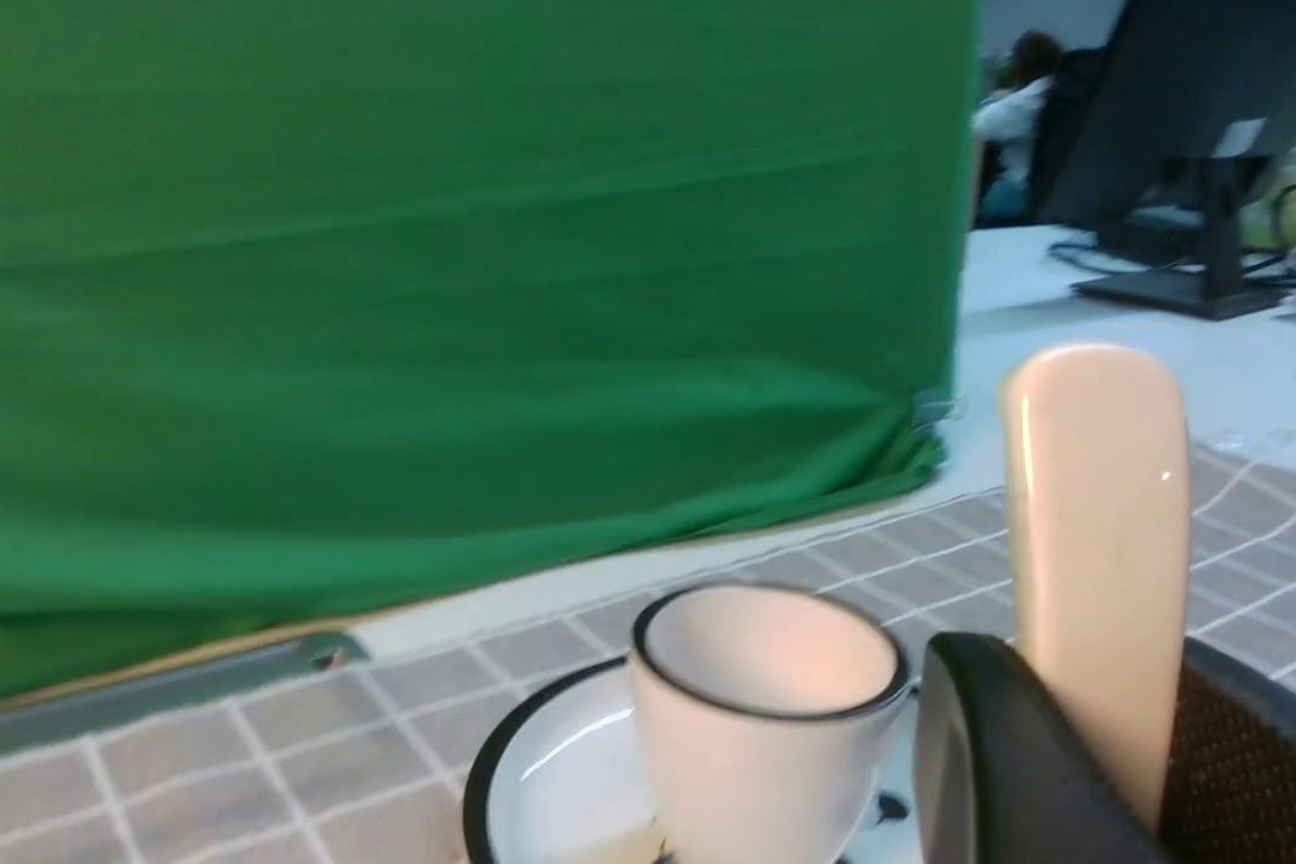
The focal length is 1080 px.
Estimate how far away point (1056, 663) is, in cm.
10.5
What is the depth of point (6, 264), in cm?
36.5
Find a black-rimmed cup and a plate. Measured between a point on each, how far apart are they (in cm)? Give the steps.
Black-rimmed cup: pixel (767, 670), depth: about 32.0 cm
Plate: pixel (559, 805), depth: about 34.0 cm
Offset across the image: about 7.8 cm
Depth offset = 34.0 - 32.0 = 2.0 cm
Total distance = sqrt(offset across the image^2 + depth offset^2) = sqrt(7.8^2 + 2.0^2) = 8.1 cm
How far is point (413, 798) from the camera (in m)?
0.353
